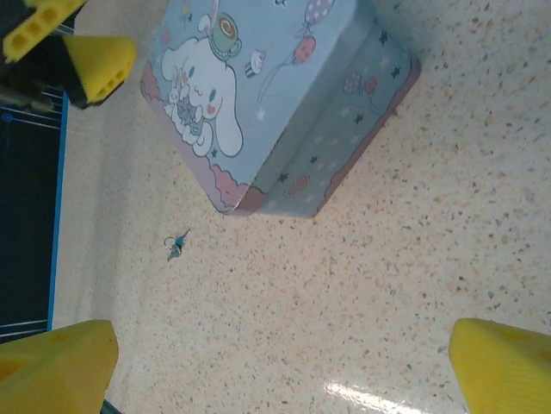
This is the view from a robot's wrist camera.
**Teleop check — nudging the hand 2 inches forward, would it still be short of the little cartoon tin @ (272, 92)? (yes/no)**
Yes.

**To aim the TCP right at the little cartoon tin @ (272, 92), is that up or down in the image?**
Up.

